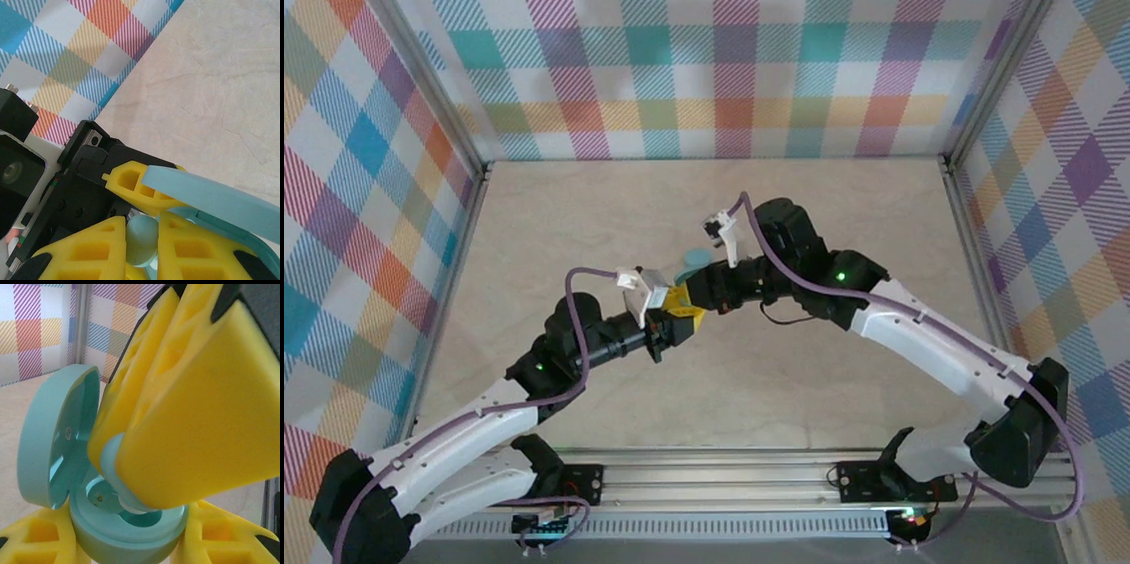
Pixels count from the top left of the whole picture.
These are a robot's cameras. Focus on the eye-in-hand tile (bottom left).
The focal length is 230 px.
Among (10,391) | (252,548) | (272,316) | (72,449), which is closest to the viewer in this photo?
(272,316)

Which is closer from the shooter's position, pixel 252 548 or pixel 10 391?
pixel 252 548

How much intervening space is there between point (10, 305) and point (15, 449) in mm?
397

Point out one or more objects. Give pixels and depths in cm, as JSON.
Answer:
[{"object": "charging case", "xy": [128, 536], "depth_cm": 5.8}]

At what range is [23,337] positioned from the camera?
0.649 meters

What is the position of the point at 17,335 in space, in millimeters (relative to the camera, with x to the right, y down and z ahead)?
(-349, -252, 630)

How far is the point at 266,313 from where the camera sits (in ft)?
0.113

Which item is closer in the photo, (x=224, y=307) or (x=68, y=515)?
(x=224, y=307)

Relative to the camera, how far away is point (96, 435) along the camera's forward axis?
2.51 inches

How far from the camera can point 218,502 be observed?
1.482 ft

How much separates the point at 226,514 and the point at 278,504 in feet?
1.634

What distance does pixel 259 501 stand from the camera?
0.485 metres

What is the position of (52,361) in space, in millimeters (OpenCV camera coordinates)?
(-310, -221, 792)

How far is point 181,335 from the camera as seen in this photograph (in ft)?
0.161

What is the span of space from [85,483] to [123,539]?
0.91 inches

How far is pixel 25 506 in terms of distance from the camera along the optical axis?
34.7 cm

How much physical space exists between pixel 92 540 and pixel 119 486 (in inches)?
0.76

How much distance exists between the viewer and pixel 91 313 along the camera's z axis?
801mm
